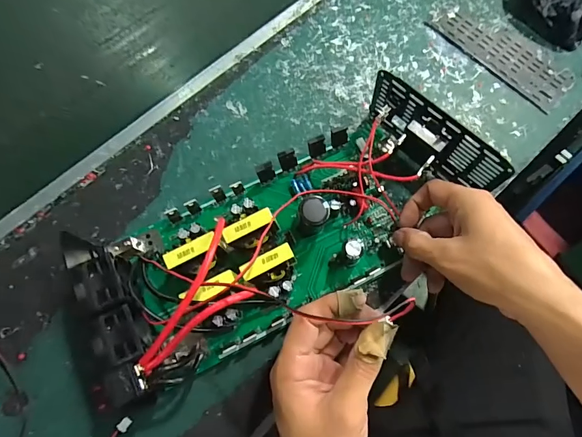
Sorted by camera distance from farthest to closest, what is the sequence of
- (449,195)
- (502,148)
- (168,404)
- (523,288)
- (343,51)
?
(343,51) > (502,148) > (168,404) > (449,195) > (523,288)

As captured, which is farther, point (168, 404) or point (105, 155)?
point (105, 155)

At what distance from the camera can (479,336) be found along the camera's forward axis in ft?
1.530

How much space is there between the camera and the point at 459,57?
1.184 ft

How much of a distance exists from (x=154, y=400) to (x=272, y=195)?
0.190m

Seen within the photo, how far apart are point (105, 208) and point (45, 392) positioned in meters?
0.153

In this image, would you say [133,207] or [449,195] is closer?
[449,195]

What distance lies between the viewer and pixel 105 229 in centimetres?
34.3

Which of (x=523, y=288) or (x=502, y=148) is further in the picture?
(x=502, y=148)

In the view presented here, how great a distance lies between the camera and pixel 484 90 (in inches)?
13.73

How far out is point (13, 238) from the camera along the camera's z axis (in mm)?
350

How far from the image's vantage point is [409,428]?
1.514 ft

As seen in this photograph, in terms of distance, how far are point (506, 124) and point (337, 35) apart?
192 millimetres

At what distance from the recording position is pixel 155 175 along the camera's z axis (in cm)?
35.4

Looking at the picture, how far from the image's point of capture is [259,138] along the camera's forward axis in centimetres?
35.5

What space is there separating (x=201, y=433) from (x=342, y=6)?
1.383ft

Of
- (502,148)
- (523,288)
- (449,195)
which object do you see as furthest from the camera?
(502,148)

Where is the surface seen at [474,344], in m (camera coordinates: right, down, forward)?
(0.246, 0.168, 0.468)

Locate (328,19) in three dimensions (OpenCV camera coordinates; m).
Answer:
(0.040, -0.208, 0.384)

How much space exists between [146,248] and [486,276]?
266mm

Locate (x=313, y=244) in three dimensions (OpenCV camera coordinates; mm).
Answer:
(20, 23, 319)

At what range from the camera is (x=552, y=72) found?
346 millimetres

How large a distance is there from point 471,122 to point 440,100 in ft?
0.121
